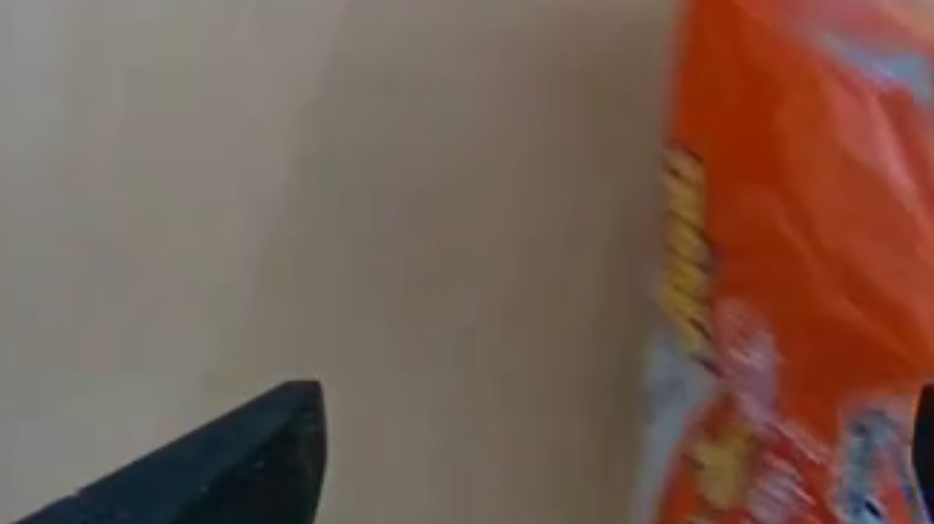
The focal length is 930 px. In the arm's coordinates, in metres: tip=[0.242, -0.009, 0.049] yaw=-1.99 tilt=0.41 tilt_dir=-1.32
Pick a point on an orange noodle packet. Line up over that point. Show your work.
Orange noodle packet: pixel (863, 419)
Going straight down, the gripper lands at: (486, 337)
Offset right in the picture: about 0.037 m
Offset up in the picture: about -0.004 m
Picture right, in the arm's axes = (cos(yaw), sin(yaw)) = (cos(-1.99), sin(-1.99)) = (-0.407, -0.913)
Picture up, in the arm's axes = (-sin(yaw), cos(yaw)) = (0.913, -0.407)
Move = offset right * picture right + offset up * picture up = 0.037 * (-0.407, -0.913) + (-0.004) * (0.913, -0.407) = (-0.019, -0.032) m
Goal = tip + move = (0.242, -0.009) + (-0.019, -0.032) = (0.223, -0.041) m
Distance to move = sqrt((-0.019)^2 + (-0.032)^2) = 0.037 m
Already lined up (within 0.02 m)? 0.037 >= 0.02, so no
